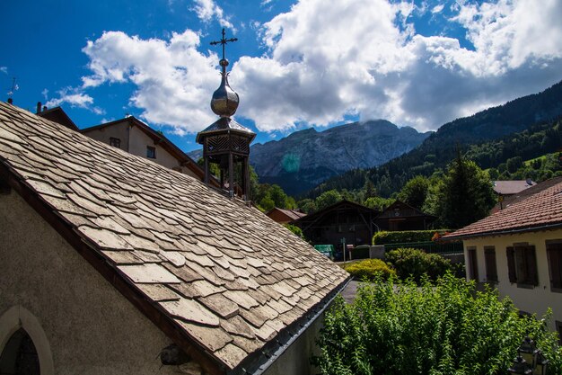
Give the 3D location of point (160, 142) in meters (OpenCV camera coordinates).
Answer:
(-8.67, -3.22, 29.05)

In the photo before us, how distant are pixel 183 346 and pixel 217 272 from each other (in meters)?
1.56

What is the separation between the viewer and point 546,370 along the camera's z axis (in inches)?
252

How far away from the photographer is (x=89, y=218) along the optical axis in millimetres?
3494

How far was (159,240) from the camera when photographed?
13.5 feet

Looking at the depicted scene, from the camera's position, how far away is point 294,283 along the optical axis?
618 centimetres

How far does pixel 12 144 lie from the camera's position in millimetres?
4172

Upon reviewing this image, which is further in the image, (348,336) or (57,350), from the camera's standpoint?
(348,336)

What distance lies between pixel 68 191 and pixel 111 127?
25.2 meters

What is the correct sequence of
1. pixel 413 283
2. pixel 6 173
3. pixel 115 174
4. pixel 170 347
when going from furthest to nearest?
pixel 413 283
pixel 115 174
pixel 6 173
pixel 170 347

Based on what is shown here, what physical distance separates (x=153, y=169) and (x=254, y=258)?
12.1 feet

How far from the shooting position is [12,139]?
432cm

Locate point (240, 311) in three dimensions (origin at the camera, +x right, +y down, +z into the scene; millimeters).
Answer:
(-363, 1100, 3590)

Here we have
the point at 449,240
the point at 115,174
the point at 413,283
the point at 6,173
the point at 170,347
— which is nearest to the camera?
the point at 170,347

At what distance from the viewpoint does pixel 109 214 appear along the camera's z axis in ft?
12.9

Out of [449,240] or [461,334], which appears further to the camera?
[449,240]

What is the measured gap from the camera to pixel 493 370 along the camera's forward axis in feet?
18.3

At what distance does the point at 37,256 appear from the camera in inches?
134

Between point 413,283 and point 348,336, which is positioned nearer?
point 348,336

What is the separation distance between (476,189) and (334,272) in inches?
1907

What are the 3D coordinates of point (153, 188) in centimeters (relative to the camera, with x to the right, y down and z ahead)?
(-208, 1, 657)

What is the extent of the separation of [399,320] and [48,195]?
208 inches

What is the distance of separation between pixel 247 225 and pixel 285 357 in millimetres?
3675
